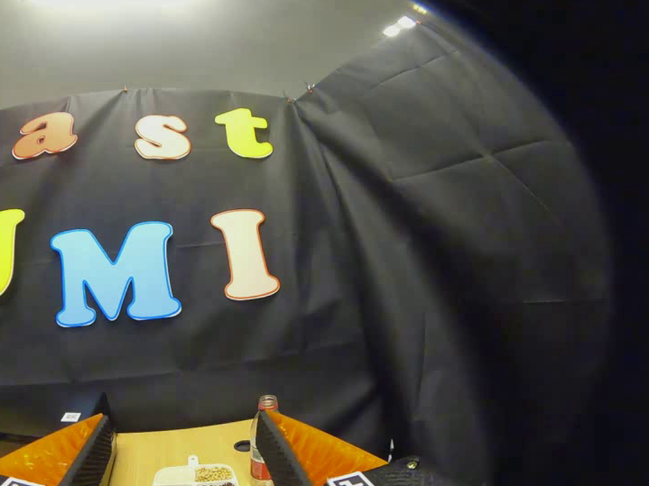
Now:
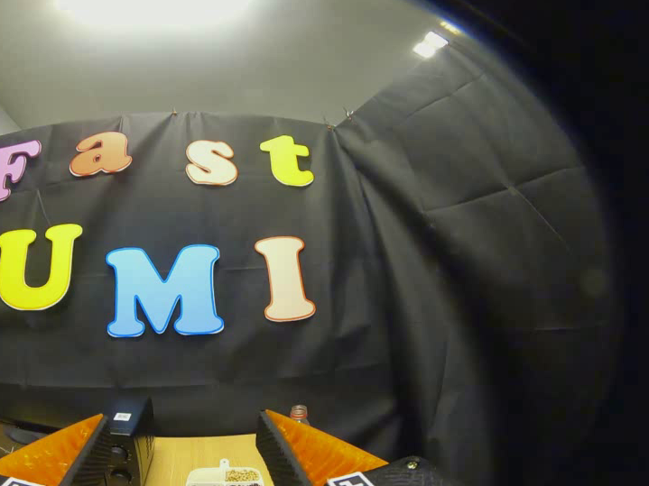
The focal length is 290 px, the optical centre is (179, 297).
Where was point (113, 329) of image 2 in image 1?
[62, 319]
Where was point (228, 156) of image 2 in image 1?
[181, 130]
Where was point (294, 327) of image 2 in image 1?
[258, 306]
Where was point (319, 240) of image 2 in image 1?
[280, 212]
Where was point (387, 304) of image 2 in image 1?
[357, 278]
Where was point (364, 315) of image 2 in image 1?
[333, 289]
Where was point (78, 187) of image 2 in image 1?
[21, 171]
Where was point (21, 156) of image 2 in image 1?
out of view
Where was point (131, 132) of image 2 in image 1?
[78, 112]
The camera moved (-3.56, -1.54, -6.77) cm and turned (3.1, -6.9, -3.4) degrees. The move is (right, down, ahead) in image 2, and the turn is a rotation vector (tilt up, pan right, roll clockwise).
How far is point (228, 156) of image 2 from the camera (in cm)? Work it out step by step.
Match in image 1: (181, 130)
Lens distortion: too large to triangulate
Depth ≈ 94.3 cm
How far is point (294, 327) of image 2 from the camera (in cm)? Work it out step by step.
Match in image 1: (258, 306)
Lens distortion: too large to triangulate
Depth ≈ 82.3 cm
